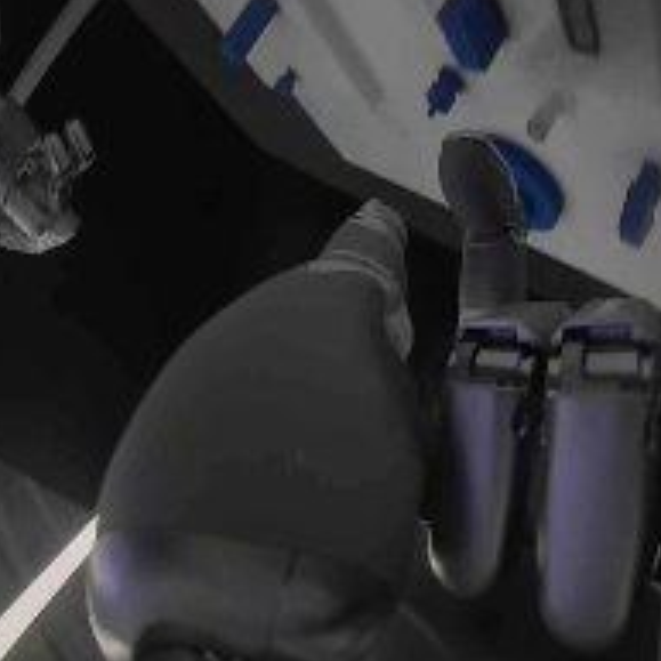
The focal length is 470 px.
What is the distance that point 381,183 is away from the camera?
469mm

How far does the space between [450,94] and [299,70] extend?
0.135 m

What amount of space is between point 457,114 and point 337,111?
0.151m

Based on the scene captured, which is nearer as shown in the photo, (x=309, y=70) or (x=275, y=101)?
(x=309, y=70)

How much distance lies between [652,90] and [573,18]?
0.100 feet

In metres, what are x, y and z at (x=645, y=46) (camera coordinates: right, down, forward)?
(0.086, -0.063, 0.098)

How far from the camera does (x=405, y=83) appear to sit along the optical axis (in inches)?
9.67

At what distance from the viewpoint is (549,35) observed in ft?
0.414

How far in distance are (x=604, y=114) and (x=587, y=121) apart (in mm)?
12

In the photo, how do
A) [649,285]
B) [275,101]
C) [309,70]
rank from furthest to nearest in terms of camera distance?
[275,101], [309,70], [649,285]

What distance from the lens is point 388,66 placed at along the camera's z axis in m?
0.242

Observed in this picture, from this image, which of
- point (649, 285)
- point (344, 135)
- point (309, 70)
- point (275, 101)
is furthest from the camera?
point (275, 101)

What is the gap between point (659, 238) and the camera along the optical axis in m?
0.179

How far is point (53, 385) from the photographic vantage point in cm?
119.6

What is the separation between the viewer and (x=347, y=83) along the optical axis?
0.869ft

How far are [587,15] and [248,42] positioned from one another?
0.187 m

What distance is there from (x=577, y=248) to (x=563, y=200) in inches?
1.75

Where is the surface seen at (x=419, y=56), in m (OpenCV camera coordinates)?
(0.042, -0.110, 0.212)

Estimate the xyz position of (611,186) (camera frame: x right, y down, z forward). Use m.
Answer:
(0.127, -0.051, 0.180)

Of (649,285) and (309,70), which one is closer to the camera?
(649,285)

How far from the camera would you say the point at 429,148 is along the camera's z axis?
297mm

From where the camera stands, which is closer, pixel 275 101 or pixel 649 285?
pixel 649 285

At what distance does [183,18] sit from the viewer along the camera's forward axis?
475 mm
